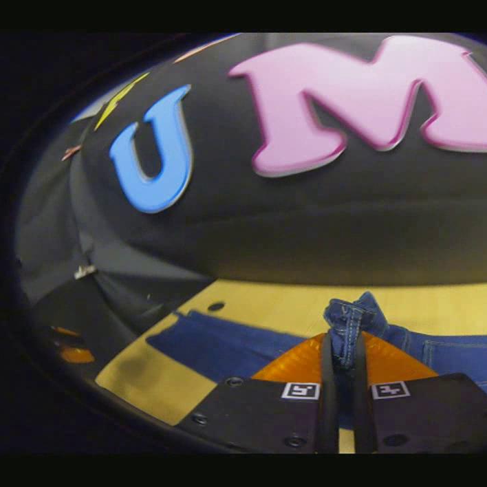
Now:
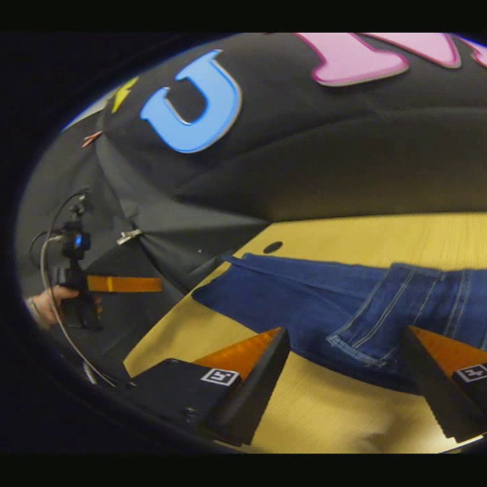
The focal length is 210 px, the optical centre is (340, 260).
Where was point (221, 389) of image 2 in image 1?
on the gripper
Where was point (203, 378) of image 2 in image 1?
on the gripper
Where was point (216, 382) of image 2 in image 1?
on the gripper
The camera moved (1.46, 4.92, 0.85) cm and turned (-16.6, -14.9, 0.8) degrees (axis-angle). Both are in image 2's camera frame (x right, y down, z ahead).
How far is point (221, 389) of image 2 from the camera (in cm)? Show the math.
In image 1: it moves with the camera, so can't triangulate
Estimated depth ≈ 5.4 cm
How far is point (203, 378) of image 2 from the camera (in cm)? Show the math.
In image 1: it moves with the camera, so can't triangulate
Estimated depth ≈ 5.8 cm
